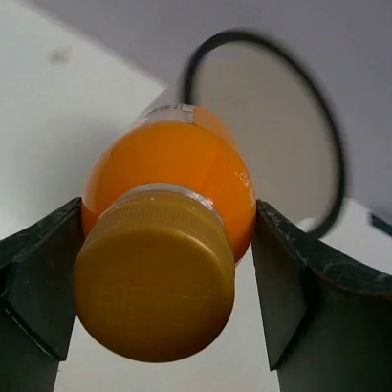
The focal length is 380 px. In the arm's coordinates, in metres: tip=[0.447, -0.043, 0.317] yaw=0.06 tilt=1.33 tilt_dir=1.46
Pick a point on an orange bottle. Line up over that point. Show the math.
Orange bottle: at (172, 172)
Spot straight below the gripper: (170, 208)
Offset right in the image ≈ -0.020 m
Offset up in the image ≈ 0.000 m
Image right, in the arm's axes = (cos(yaw), sin(yaw)) = (cos(0.06), sin(0.06)) = (0.998, 0.060)
Image up, in the arm's axes = (-sin(yaw), cos(yaw)) = (-0.060, 0.998)
Move = offset right × image right + offset up × image up = -0.020 × (0.998, 0.060) + 0.000 × (-0.060, 0.998) = (-0.020, -0.001) m
Target = tip + move = (0.447, -0.043) + (-0.020, -0.001) = (0.427, -0.044) m
Distance to move = √((-0.020)² + (-0.001)²) = 0.02002 m
Lined up to begin with (within 0.02 m)? 0.02002 ≥ 0.02, so no
